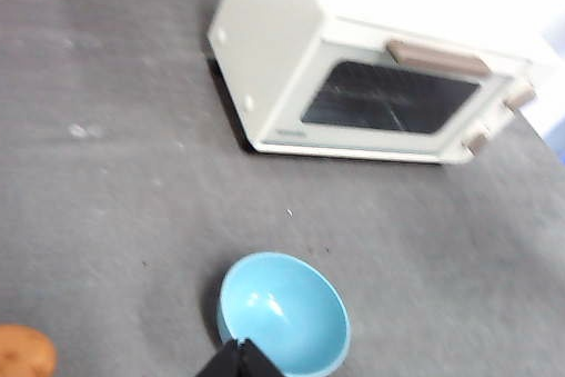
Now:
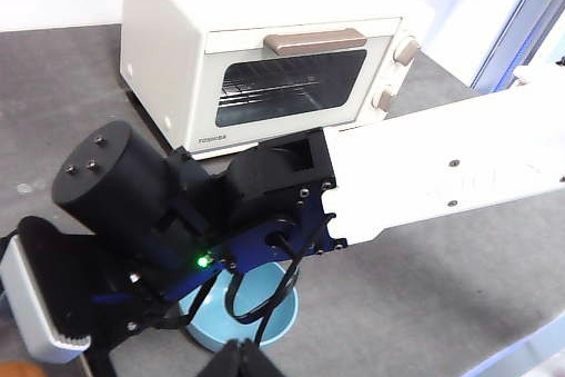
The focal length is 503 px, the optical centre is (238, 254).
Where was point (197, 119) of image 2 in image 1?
[284, 107]
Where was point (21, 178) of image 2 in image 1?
[77, 119]
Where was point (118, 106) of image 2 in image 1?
[195, 70]
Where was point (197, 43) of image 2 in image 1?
[315, 27]
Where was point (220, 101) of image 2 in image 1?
[313, 95]
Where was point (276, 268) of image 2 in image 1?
[333, 297]
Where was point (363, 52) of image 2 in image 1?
[472, 86]
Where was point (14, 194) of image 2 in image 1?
[66, 134]
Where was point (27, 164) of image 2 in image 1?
[86, 105]
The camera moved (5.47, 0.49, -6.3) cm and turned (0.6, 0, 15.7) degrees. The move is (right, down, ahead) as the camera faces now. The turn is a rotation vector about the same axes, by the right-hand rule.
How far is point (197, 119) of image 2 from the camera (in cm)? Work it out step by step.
In image 1: (284, 107)
Lens distortion: small
Corrected for the turn = (284, 107) rotated by (-0.6, 0, -15.7) degrees = (243, 106)
Disparity in x = 243 - 197 = 46 px
Pixels from centre = 243 - 238 = 5 px
Depth = (focal length * move right - pixels from centre * move ahead) / disparity = (503 * 5.47 - 5 * (-6.3)) / 46 = (2751.41 - (-31.5)) / 46 = 2782.91 / 46 = 60.5 cm
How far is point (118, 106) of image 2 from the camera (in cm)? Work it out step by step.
In image 1: (195, 70)
Lens distortion: small
Corrected for the turn = (195, 70) rotated by (-0.6, 0, -15.7) degrees = (148, 94)
Disparity in x = 148 - 118 = 30 px
Pixels from centre = 148 - 238 = -90 px
Depth = (focal length * move right - pixels from centre * move ahead) / disparity = (503 * 5.47 - (-90) * (-6.3)) / 30 = (2751.41 - 567) / 30 = 2184.41 / 30 = 72.8 cm
